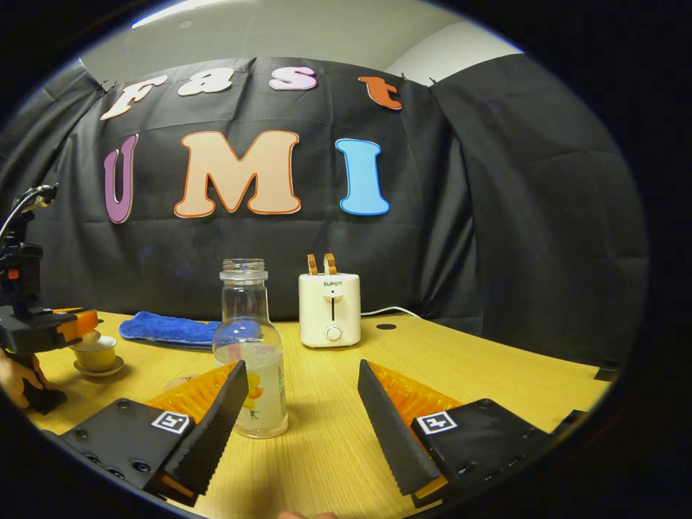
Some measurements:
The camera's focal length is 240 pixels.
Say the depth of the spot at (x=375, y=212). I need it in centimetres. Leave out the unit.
75.7
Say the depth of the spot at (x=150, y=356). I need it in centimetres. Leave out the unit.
29.4
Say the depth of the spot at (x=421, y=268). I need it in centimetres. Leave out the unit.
78.3
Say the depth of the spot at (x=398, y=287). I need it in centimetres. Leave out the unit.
76.4
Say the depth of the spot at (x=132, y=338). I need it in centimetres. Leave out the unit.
32.8
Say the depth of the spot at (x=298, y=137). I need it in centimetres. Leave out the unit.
68.7
